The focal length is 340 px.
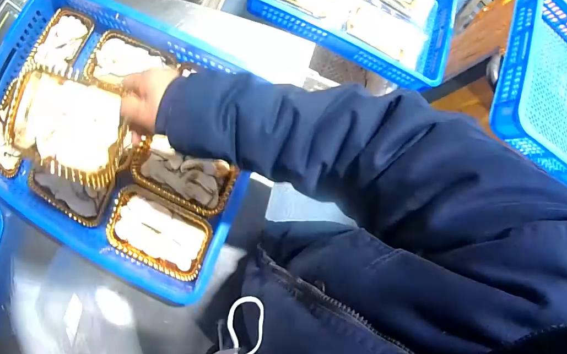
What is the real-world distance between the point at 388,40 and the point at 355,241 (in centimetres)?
79.8

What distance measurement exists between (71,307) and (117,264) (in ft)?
0.389

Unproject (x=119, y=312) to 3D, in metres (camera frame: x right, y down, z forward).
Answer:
(-0.316, 0.259, 0.553)

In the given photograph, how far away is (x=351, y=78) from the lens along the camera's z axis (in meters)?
1.074

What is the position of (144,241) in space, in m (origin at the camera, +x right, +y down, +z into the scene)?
(-0.258, 0.121, 0.582)

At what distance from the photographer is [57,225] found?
0.529 meters

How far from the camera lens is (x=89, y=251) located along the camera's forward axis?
20.89 inches

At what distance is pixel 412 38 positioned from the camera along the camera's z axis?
2.907 feet

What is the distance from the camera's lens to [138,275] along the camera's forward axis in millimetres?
529

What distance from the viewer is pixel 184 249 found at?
59.3cm

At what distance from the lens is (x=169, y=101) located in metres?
0.335

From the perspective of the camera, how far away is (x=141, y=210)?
0.581 meters

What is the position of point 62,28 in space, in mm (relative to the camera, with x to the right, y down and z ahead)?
(-484, -293, 557)

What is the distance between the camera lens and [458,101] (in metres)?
0.930
